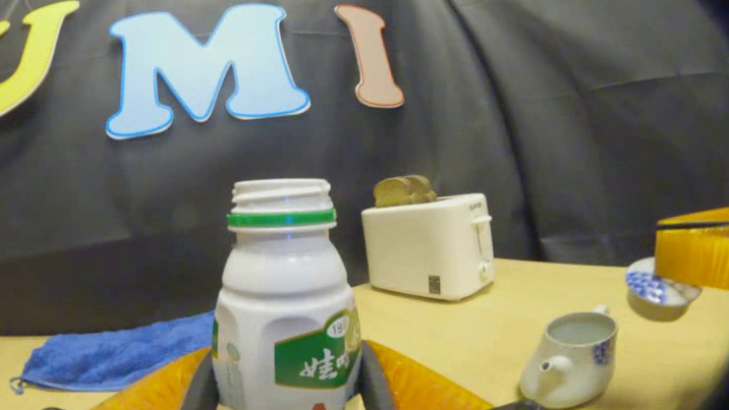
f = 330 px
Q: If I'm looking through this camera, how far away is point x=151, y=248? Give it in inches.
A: 18.4 inches.
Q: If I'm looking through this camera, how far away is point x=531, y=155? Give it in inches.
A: 37.2 inches.
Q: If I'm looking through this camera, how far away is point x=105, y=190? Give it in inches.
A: 16.6 inches.
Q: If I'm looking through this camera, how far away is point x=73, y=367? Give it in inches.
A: 9.0 inches.
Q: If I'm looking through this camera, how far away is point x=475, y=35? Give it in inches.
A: 39.4 inches.
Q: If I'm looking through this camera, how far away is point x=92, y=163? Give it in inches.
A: 16.1 inches.
